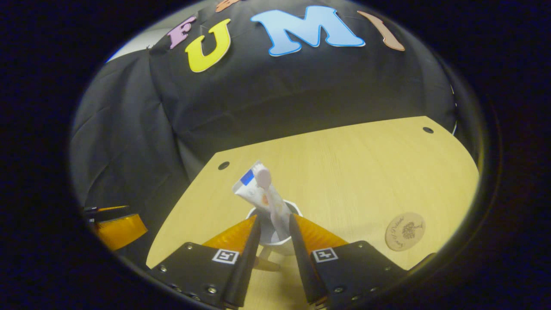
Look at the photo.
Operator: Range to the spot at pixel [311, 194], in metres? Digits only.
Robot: 0.307
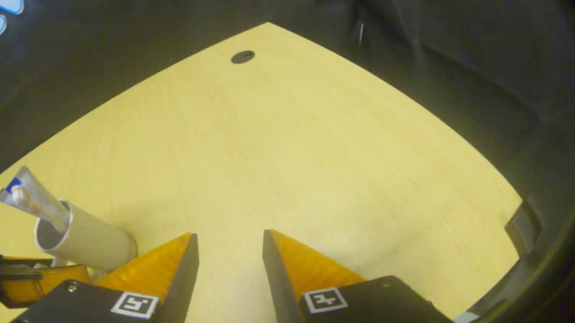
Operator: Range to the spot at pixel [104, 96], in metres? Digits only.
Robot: 0.517
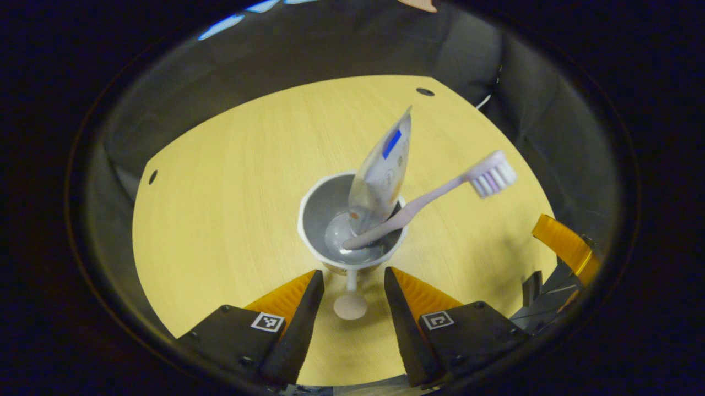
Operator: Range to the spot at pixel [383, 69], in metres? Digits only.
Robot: 0.332
